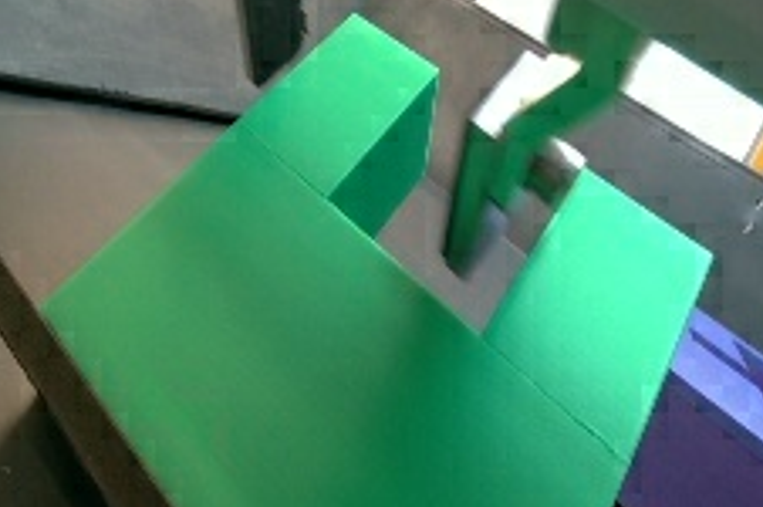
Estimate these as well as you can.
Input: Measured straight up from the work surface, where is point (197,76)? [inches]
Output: 0.7 in
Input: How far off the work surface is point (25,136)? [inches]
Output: 0.0 in
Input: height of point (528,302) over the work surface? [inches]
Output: 2.8 in
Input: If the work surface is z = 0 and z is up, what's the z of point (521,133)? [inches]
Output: 3.7 in
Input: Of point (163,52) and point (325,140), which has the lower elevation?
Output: point (163,52)
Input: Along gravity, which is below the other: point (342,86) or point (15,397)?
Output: point (15,397)
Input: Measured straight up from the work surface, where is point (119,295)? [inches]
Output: 1.4 in
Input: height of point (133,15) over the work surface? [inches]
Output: 1.4 in
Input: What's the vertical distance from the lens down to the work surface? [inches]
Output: 3.8 in
